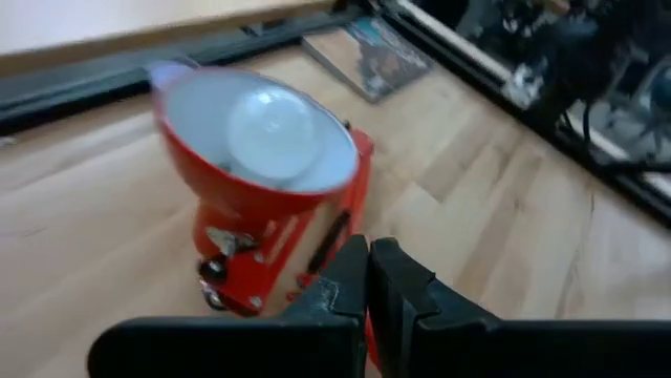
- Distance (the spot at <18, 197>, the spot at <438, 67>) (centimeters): 63.2
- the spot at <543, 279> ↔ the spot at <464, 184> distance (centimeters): 14.6
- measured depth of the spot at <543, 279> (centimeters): 39.4
